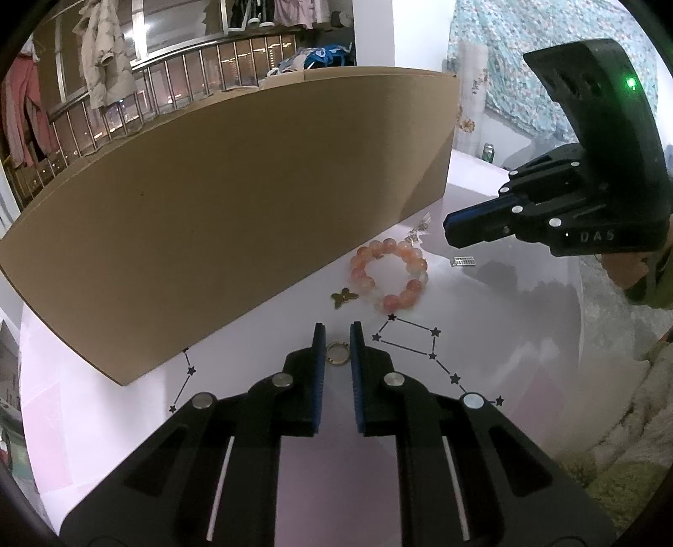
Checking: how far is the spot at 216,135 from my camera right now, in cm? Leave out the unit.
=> 7.8
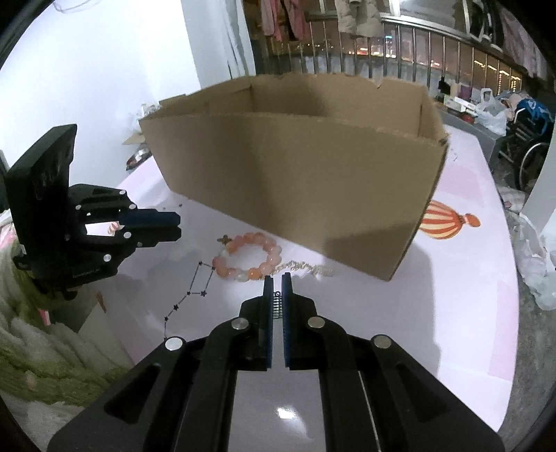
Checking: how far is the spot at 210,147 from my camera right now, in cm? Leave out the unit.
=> 15.4
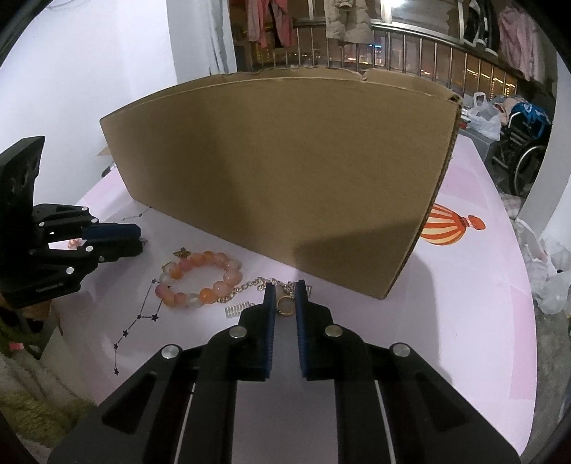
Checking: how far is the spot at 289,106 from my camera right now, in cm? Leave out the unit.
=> 7.0
